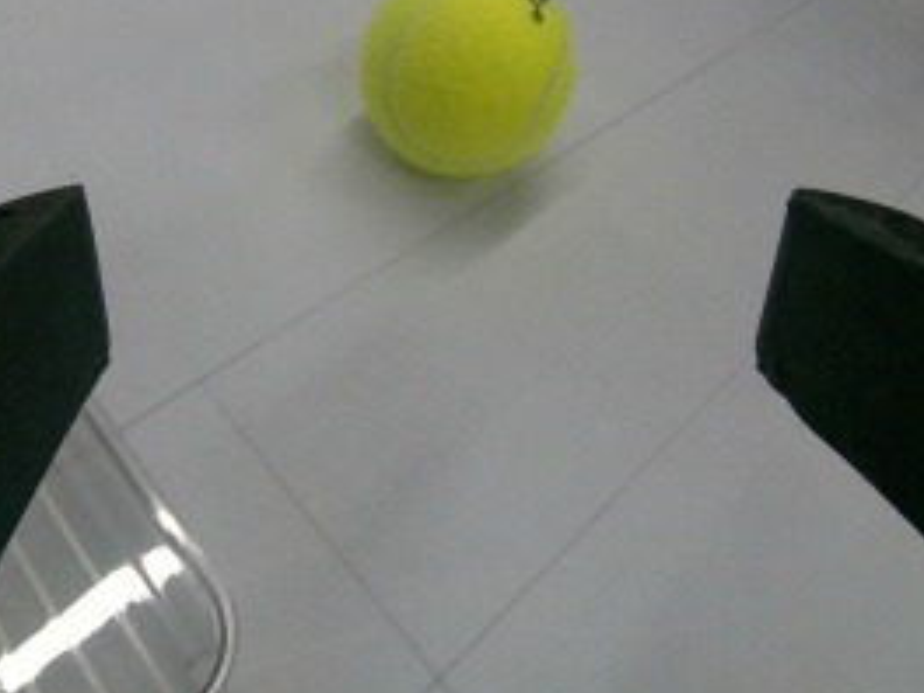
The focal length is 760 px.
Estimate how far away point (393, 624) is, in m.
0.171
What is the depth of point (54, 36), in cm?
26.3
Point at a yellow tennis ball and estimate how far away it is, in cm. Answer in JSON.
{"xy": [470, 61], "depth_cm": 20.9}
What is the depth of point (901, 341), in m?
0.075
